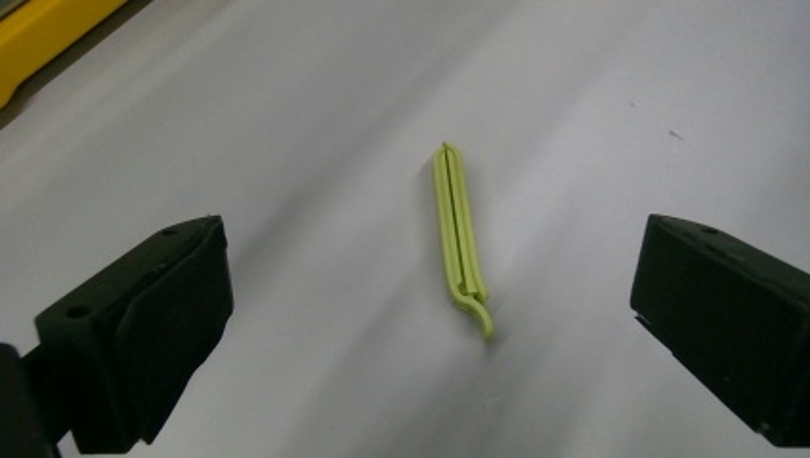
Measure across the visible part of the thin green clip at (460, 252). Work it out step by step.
Physical size ≈ 5.8 cm
Endpoints: (440, 148), (473, 315)
Size in pixels = sqrt((473 - 440)^2 + (315 - 148)^2) = 170 px
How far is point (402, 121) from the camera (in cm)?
16.4
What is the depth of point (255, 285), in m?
0.14
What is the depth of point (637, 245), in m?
0.14
